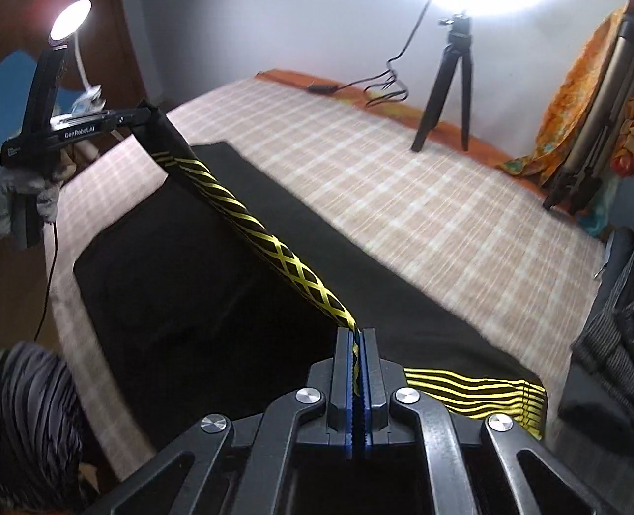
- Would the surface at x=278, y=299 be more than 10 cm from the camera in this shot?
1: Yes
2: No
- 1
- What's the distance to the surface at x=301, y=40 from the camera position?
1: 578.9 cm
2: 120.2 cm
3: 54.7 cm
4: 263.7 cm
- 3
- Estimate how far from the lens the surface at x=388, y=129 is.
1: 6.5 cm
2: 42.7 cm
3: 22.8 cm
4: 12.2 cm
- 2
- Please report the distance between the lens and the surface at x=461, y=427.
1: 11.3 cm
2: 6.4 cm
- 2
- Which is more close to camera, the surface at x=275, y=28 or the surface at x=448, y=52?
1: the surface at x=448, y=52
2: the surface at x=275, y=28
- 1
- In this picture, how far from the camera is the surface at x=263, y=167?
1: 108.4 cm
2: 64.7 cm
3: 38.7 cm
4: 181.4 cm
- 3
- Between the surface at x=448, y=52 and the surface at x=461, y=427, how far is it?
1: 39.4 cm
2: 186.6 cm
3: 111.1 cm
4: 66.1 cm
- 1
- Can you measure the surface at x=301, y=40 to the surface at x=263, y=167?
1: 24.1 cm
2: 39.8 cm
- 2
